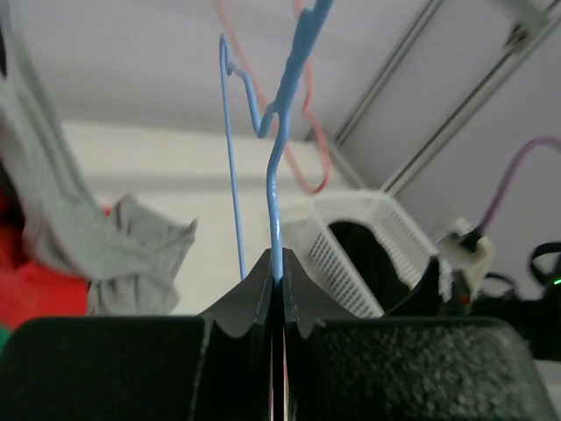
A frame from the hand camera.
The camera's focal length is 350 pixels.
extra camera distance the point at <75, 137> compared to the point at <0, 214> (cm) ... 29.3
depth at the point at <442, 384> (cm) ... 3.0
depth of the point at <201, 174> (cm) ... 69.5
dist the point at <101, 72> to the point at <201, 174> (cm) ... 25.3
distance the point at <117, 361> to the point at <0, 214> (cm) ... 37.6
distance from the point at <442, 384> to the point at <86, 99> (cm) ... 75.9
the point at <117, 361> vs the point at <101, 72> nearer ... point at <117, 361>
